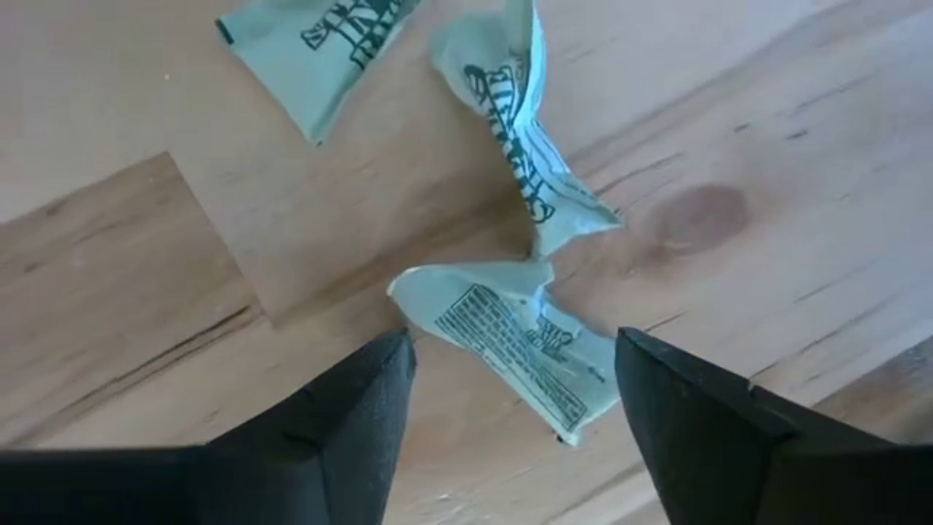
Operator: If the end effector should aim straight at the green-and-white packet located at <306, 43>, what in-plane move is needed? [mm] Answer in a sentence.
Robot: To point right at the green-and-white packet located at <306, 43>, I need to shift 45 millimetres to the left and 64 millimetres up.
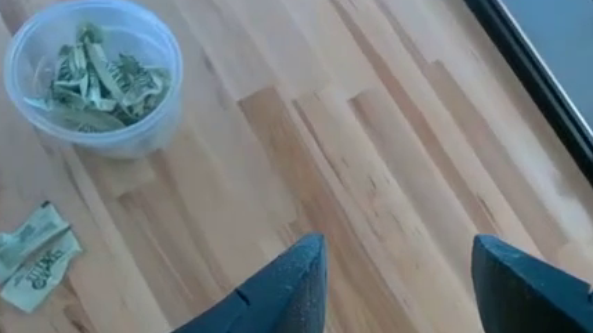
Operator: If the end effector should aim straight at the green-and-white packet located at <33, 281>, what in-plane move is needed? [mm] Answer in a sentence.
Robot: To point right at the green-and-white packet located at <33, 281>, I need to shift 252 millimetres to the left and 131 millimetres down.
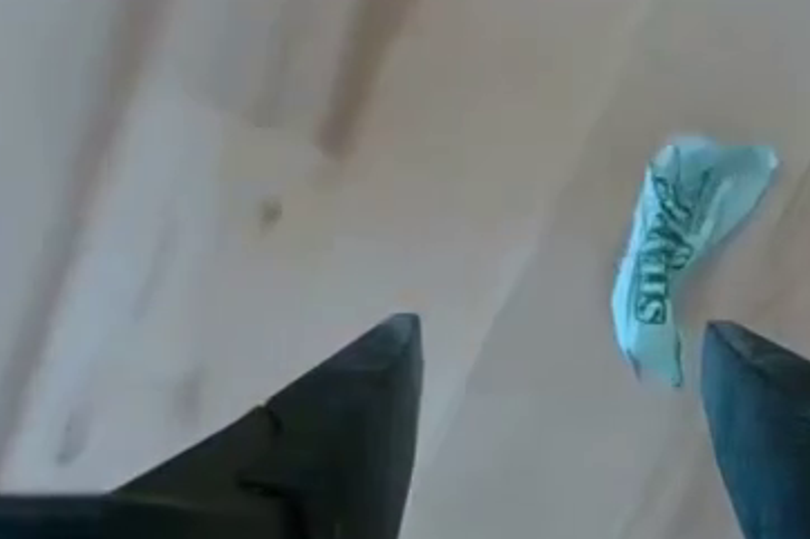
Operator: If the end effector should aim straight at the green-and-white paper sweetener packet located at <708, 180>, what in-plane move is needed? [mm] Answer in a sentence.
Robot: To point right at the green-and-white paper sweetener packet located at <708, 180>, I need to shift 33 millimetres to the right and 13 millimetres up.
